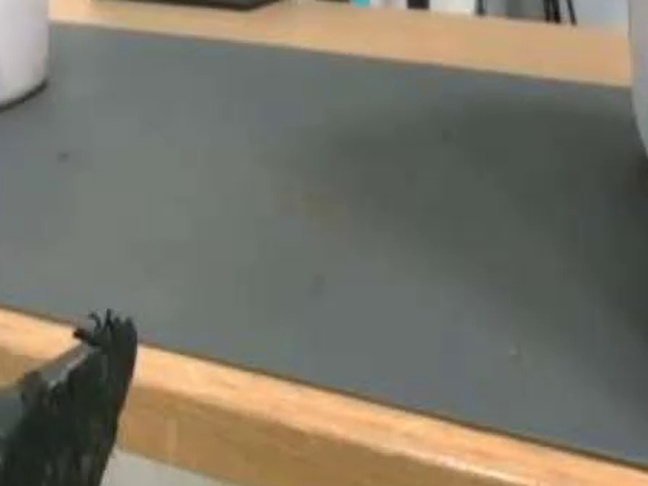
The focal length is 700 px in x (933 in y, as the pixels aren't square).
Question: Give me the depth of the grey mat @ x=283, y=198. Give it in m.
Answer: 0.358 m

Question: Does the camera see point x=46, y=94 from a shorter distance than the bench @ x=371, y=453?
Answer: no

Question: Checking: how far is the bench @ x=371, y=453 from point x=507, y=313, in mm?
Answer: 83 mm

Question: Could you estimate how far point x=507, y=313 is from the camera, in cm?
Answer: 27.8 cm

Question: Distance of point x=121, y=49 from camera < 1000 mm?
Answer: yes

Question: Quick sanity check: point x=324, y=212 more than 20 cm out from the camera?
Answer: yes

